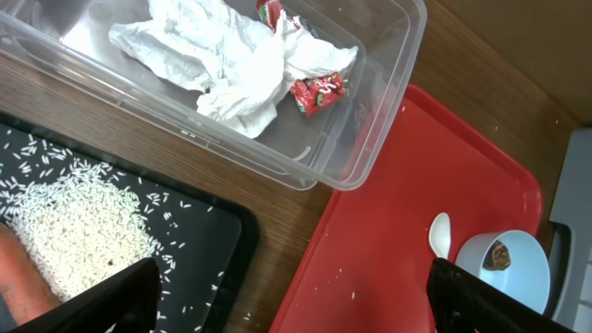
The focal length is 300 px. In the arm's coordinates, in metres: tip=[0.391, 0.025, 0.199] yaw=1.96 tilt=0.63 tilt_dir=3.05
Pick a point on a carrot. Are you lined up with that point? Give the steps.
Carrot: pixel (25, 291)
Where the gripper would land if lowered vertically: (226, 221)
Gap right in the picture ≈ -0.147 m
Gap up in the picture ≈ -0.049 m
Picture right, in the arm's axes = (cos(yaw), sin(yaw)) = (cos(1.96), sin(1.96)) = (-0.379, 0.925)
Picture up, in the arm's axes = (-sin(yaw), cos(yaw)) = (-0.925, -0.379)
Move = gap right × picture right + gap up × picture up = -0.147 × (-0.379, 0.925) + (-0.049) × (-0.925, -0.379) = (0.101, -0.117) m
Goal = tip + move = (0.391, 0.025) + (0.101, -0.117) = (0.492, -0.092) m
Length of the move = √(0.101² + (-0.117)²) = 0.155 m
Lined up (within 0.02 m)? 0.155 ≥ 0.02, so no
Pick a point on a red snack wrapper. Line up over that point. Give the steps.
Red snack wrapper: pixel (317, 92)
Where the gripper would land if lowered vertically: (226, 221)
Gap right in the picture ≈ 0.088 m
Gap up in the picture ≈ 0.133 m
Picture right, in the arm's axes = (cos(yaw), sin(yaw)) = (cos(1.96), sin(1.96)) = (-0.379, 0.925)
Picture up, in the arm's axes = (-sin(yaw), cos(yaw)) = (-0.925, -0.379)
Move = gap right × picture right + gap up × picture up = 0.088 × (-0.379, 0.925) + 0.133 × (-0.925, -0.379) = (-0.156, 0.031) m
Goal = tip + move = (0.391, 0.025) + (-0.156, 0.031) = (0.235, 0.056) m
Length of the move = √((-0.156)² + 0.031²) = 0.159 m
Lined up before the move (within 0.02 m)? 0.159 ≥ 0.02, so no
